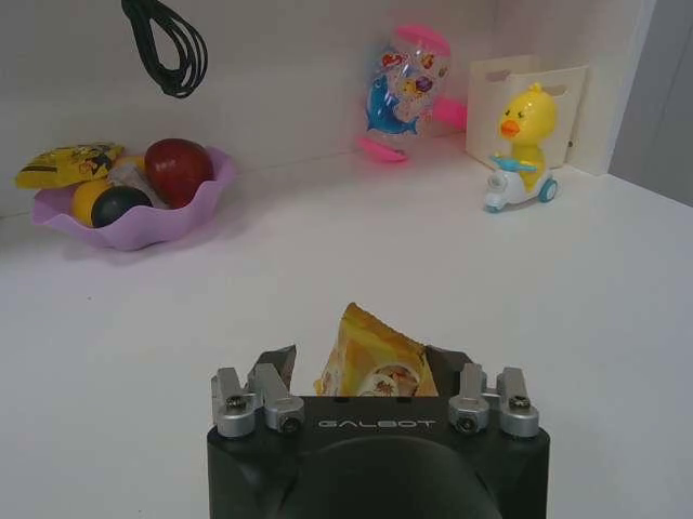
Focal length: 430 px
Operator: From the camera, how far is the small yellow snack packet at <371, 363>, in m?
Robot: 0.197 metres
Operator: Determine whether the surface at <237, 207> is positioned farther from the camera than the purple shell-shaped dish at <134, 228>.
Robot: yep
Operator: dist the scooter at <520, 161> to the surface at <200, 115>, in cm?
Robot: 40.4 centimetres
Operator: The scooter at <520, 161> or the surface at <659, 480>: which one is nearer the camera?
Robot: the surface at <659, 480>
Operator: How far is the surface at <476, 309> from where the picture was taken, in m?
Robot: 0.328 metres
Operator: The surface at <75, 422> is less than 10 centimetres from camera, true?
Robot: nope
